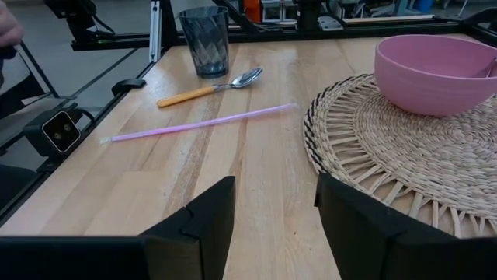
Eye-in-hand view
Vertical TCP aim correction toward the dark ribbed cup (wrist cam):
up
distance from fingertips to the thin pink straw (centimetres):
27
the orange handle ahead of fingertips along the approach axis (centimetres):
35
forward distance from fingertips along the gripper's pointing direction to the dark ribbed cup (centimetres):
38
